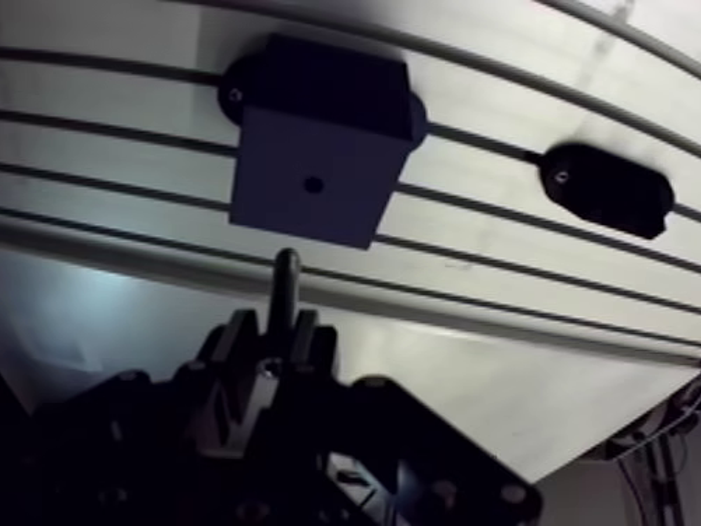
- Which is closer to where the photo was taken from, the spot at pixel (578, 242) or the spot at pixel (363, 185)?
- I'd say the spot at pixel (363, 185).
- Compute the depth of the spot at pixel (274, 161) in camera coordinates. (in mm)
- The depth is 238 mm.
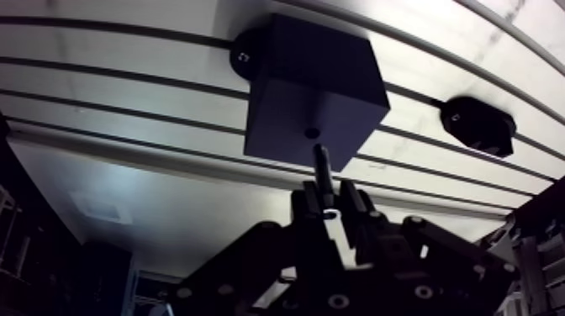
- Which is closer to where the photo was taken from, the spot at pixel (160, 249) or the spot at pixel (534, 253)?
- I'd say the spot at pixel (160, 249).
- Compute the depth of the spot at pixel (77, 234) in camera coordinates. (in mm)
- The depth is 588 mm.
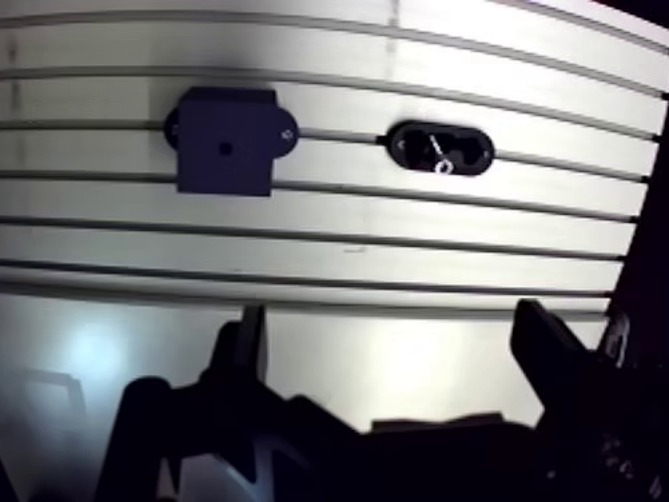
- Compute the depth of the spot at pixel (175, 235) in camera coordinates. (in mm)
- The depth is 477 mm.
